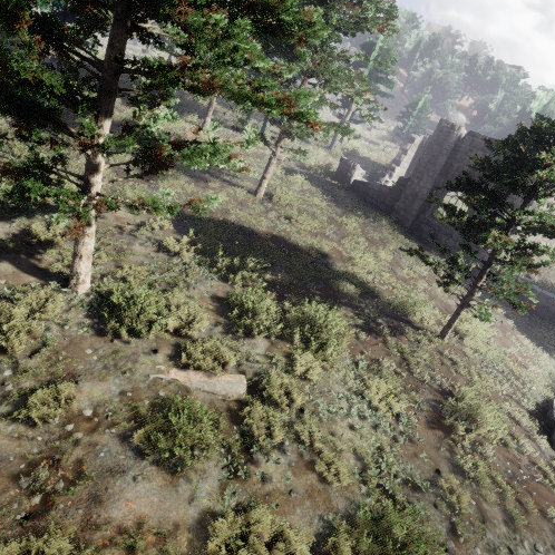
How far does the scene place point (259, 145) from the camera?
24.7 meters

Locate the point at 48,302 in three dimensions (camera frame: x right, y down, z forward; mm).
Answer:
(-4586, 494, 7536)

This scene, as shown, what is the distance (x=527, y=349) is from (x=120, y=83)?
31.1 metres

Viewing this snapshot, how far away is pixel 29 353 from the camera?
6.56m

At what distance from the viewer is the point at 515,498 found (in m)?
7.40

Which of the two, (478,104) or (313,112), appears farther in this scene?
(478,104)

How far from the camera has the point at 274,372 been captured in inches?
310

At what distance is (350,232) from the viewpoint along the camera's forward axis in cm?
1695

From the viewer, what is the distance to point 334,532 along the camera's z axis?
5806 millimetres

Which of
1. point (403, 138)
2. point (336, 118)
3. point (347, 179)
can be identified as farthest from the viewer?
point (336, 118)

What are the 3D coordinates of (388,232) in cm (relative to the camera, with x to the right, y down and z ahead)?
(583, -237, 1822)

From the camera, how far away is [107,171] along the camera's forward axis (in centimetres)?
1341

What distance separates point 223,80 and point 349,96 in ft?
36.1

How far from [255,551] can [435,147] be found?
20.1 metres

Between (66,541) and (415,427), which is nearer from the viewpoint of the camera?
(66,541)

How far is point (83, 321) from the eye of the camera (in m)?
7.46

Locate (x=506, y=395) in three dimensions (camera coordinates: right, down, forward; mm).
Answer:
(7133, 3645, 10701)

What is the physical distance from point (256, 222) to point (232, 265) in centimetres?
372

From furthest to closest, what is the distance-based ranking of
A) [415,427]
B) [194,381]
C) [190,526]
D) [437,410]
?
[437,410]
[415,427]
[194,381]
[190,526]

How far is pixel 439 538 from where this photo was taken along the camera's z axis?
6345 mm

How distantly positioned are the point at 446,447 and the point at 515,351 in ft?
24.0

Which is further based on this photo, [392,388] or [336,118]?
[336,118]

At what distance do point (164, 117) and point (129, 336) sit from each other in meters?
4.85
